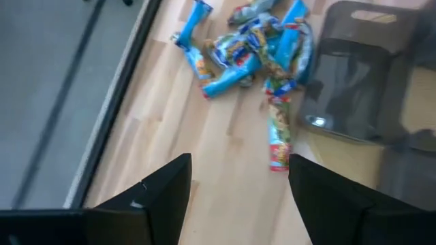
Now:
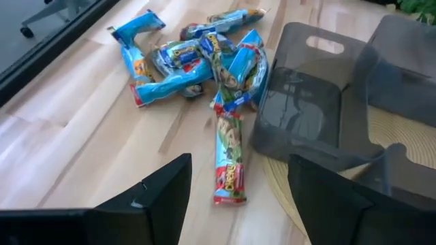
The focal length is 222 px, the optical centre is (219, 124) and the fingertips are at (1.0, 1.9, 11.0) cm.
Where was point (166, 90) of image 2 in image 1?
[225, 86]
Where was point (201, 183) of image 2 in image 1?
[260, 154]
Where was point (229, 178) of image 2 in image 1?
[281, 153]
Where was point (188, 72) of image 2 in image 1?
[240, 67]
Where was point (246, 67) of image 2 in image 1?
[292, 50]
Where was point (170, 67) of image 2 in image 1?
[225, 63]
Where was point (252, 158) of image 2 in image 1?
[298, 134]
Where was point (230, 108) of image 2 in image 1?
[279, 94]
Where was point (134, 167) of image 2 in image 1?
[212, 147]
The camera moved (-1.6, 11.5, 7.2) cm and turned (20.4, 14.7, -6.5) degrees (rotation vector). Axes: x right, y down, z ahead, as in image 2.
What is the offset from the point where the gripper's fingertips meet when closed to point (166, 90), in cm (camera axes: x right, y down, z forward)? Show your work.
Match in image 1: (225, 86)
Lens distortion: small
Corrected for the turn = (225, 86) rotated by (-20.4, -14.7, 6.5) degrees = (166, 164)
Shift in y = 164 - 90 = 74 px
Pixels from centre = 164 - 124 = 40 px
Depth = (focal length × move down - pixels from centre × move ahead) / shift = (222 × 11.5 - 40 × 7.2) / 74 = (2553 - 288) / 74 = 2265 / 74 = 30.6 cm
Right of the camera ≈ -7.4 cm
Down from the camera ≈ -4.8 cm
Offset = (right, down, depth) - fingertips = (-7.4, -4.8, 30.6) - (1.0, 1.9, 11.0) = (-8.4, -6.7, 19.6) cm
Would closing now pinch that exact spot? no
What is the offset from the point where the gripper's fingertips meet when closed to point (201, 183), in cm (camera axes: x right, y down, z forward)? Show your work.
Match in image 1: (260, 154)
Lens distortion: small
Corrected for the turn = (260, 154) rotated by (-20.4, -14.7, 6.5) degrees = (195, 244)
Shift in y = 244 - 183 = 61 px
Pixels from centre = 244 - 124 = 120 px
Depth = (focal length × move down - pixels from centre × move ahead) / shift = (222 × 11.5 - 120 × 7.2) / 61 = (2553 - 864) / 61 = 1689 / 61 = 27.7 cm
Right of the camera = (x - centre x) × depth / focal length = (201 - 219) × 27.7 / 222 = -2.2 cm
Down from the camera = (y - centre y) × depth / focal length = (183 - 124) × 27.7 / 222 = 7.4 cm
Offset = (right, down, depth) - fingertips = (-2.2, 7.4, 27.7) - (1.0, 1.9, 11.0) = (-3.2, 5.5, 16.7) cm
Would closing now pinch that exact spot? no
